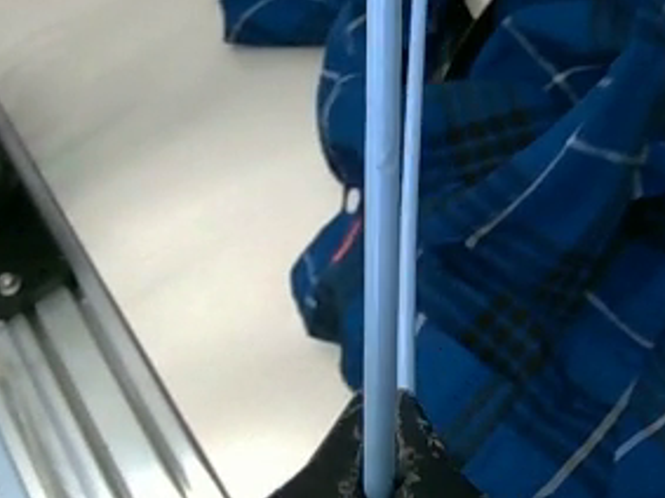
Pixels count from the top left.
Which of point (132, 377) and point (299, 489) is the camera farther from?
point (132, 377)
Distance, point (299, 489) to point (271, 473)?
around 15.2 inches
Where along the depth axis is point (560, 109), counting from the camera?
around 15.4 inches
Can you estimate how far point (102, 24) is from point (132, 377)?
around 11.8 inches
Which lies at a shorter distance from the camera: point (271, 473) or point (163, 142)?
point (271, 473)
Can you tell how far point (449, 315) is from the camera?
around 14.6 inches
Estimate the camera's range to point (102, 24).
around 27.7 inches
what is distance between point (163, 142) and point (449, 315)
around 12.2 inches
